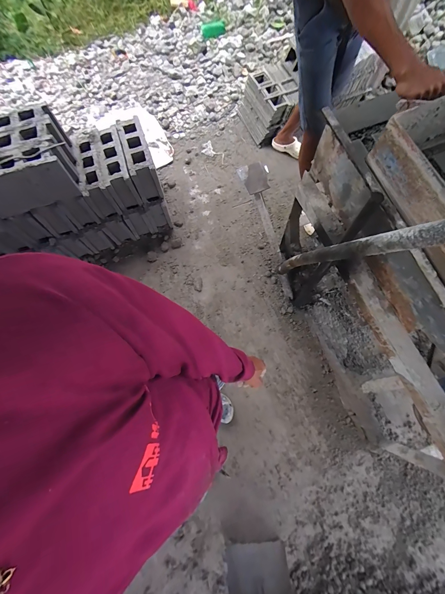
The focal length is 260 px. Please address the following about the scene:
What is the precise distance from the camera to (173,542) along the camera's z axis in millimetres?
1168

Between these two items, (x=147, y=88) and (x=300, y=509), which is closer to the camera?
(x=300, y=509)

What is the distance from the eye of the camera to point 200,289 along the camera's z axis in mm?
1500

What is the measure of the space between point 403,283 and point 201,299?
0.979 metres

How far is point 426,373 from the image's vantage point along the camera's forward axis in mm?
765

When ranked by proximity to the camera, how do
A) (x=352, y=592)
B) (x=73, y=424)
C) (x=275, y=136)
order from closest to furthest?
(x=73, y=424) < (x=352, y=592) < (x=275, y=136)

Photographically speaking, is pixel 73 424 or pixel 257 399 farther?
pixel 257 399

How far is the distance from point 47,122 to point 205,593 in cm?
213.6

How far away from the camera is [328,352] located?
1323mm

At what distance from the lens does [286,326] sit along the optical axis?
142.4 cm

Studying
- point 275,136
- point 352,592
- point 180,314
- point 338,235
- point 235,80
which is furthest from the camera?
point 235,80

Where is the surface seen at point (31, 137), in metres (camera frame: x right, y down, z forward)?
(-0.818, -0.679, 1.112)

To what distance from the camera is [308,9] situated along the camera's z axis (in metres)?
0.869

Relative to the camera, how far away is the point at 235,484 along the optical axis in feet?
3.968

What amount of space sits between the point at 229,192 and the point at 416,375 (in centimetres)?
143.8

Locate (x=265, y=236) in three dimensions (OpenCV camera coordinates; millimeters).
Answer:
(261, -368, 1588)

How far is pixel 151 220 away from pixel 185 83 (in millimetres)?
1440

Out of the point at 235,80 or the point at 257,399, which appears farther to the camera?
the point at 235,80

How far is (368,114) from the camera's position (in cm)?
75.2

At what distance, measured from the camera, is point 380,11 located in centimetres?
63.0

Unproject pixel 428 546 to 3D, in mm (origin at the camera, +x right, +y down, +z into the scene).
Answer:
(871, 1051, 1099)

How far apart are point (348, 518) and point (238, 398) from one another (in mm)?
679

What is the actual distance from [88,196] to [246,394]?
1.255m
